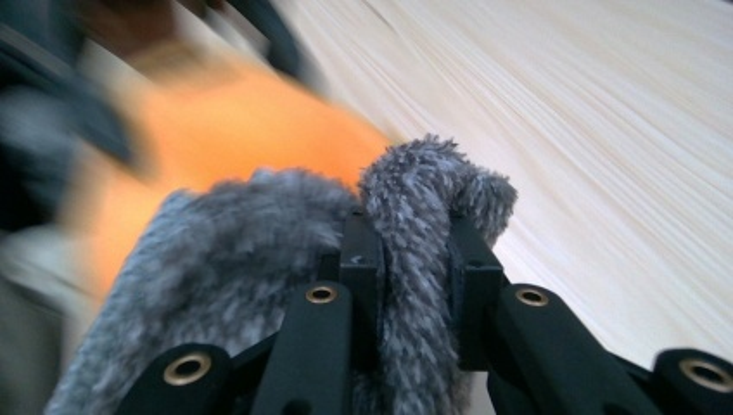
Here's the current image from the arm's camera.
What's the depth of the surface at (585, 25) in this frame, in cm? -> 36.0 cm.
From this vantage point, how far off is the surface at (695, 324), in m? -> 0.174 m.
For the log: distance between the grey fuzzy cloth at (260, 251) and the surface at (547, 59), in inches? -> 12.8 in.
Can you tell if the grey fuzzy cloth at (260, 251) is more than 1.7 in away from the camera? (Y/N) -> Y.
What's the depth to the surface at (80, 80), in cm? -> 11.9 cm.
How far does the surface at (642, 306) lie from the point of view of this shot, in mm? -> 180 mm.
